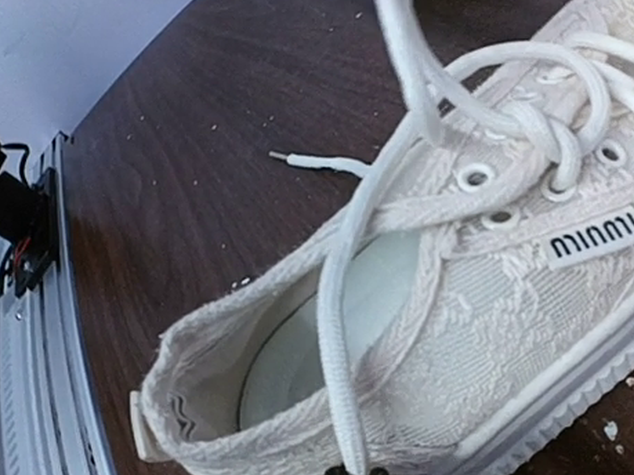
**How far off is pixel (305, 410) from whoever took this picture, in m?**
Around 0.084 m.

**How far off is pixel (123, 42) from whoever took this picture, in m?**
Around 0.586 m.

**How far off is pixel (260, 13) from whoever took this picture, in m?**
Around 0.389 m.

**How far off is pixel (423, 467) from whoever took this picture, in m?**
Around 0.090 m.

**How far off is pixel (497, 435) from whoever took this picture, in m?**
Around 0.091 m.

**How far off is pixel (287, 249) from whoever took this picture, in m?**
Around 0.218 m.

